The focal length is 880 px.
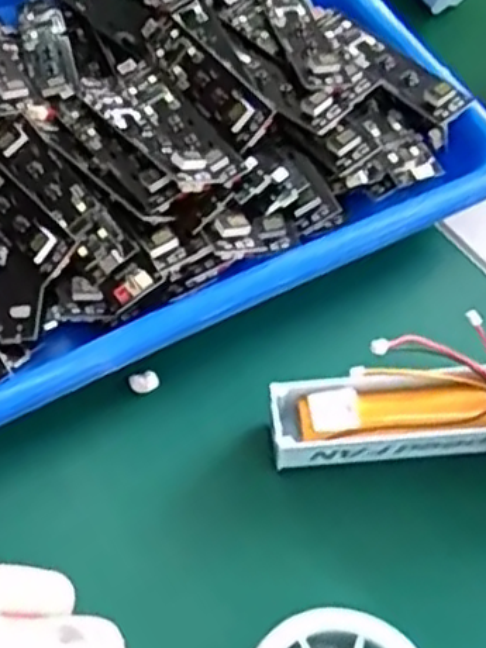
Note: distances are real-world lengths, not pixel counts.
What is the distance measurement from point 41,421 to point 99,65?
186 mm

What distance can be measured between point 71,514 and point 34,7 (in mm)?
265

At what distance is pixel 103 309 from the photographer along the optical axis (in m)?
0.352

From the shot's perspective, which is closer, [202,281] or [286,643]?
[286,643]

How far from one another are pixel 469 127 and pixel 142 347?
0.614ft

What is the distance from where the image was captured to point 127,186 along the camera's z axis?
1.193ft

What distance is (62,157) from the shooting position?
1.217 feet

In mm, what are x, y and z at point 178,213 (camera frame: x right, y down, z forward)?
(-27, -46, 362)

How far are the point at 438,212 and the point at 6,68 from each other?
0.213m

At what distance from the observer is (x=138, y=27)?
0.422 meters

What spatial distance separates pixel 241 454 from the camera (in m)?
0.355

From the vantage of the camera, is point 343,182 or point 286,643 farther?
point 343,182

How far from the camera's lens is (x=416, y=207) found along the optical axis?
37.7 centimetres

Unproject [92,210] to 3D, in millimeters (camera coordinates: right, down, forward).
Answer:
(-63, -47, 358)

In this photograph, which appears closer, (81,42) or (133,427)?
(133,427)

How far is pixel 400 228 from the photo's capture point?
1.234 feet

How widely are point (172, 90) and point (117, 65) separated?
1.42 inches

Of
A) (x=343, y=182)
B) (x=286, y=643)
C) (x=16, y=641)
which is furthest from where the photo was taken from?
(x=343, y=182)

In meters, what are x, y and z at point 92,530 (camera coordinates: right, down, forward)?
(-0.060, 0.082, 0.349)

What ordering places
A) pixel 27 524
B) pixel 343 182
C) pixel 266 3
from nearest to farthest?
pixel 27 524 → pixel 343 182 → pixel 266 3

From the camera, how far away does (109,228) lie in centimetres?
35.4

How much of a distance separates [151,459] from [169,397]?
26mm

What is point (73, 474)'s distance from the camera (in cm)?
35.2
